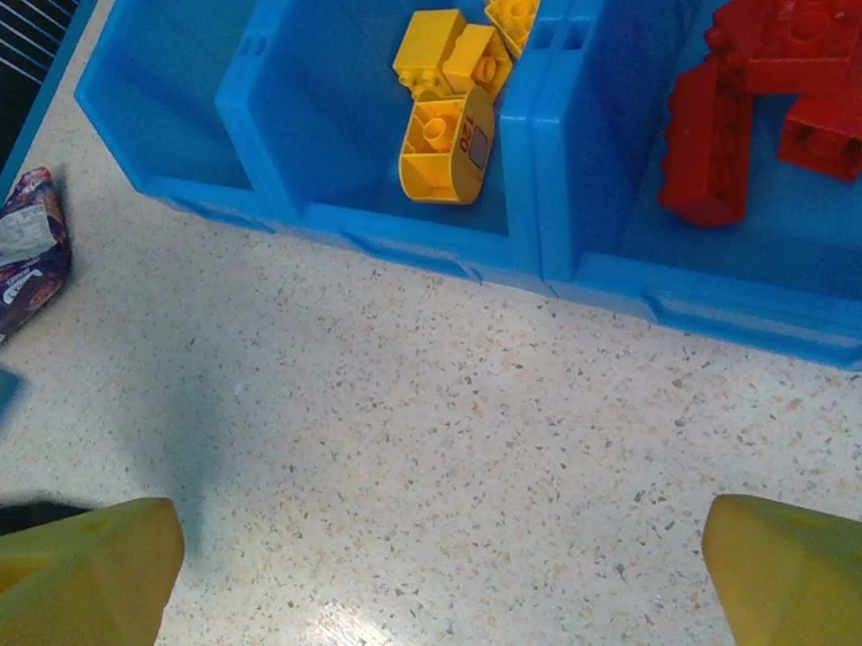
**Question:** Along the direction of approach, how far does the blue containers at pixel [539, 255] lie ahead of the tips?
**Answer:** About 13.0 cm.

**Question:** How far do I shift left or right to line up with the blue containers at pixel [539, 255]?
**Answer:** Right by 4.0 cm.

